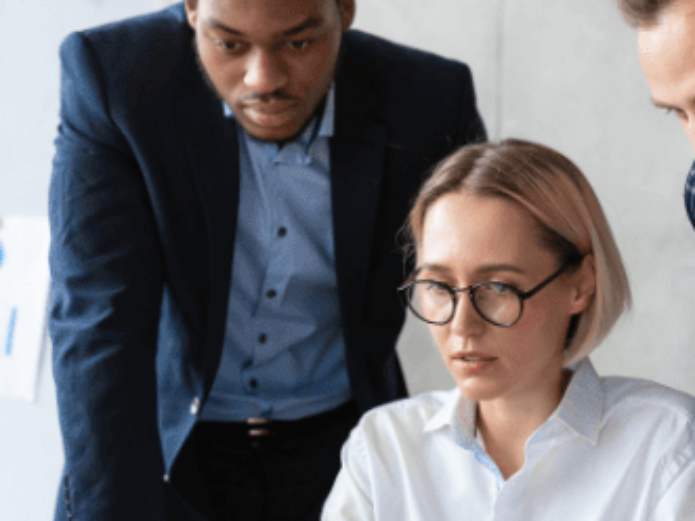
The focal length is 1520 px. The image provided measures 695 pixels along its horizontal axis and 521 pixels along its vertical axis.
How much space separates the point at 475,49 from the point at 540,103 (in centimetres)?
23

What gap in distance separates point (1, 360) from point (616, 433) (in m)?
1.86

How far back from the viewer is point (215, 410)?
258 cm

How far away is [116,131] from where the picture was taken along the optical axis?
8.22 feet

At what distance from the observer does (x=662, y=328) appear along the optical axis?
12.5 ft

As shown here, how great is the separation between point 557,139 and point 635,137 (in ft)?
0.65

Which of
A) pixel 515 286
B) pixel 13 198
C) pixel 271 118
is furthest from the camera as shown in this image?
pixel 13 198

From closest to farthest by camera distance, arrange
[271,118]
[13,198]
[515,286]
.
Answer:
1. [515,286]
2. [271,118]
3. [13,198]

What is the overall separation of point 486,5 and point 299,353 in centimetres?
164

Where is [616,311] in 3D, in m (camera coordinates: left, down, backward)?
(-0.36, 0.07, -2.01)

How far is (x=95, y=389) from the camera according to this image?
235 centimetres

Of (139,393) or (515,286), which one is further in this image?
(139,393)

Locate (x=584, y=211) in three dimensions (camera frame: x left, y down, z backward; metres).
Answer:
(-0.31, -0.07, -2.01)

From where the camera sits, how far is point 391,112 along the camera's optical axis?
2.58 meters

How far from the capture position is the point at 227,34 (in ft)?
7.46

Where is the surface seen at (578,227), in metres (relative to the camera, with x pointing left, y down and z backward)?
(-0.30, -0.04, -1.99)

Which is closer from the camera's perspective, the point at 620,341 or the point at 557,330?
the point at 557,330

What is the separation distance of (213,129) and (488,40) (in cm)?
158

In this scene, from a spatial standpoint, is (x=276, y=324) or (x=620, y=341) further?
(x=620, y=341)

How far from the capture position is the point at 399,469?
203 cm

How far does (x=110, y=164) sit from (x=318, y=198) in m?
0.34

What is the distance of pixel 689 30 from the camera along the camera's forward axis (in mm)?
1872

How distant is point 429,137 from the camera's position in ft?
8.49
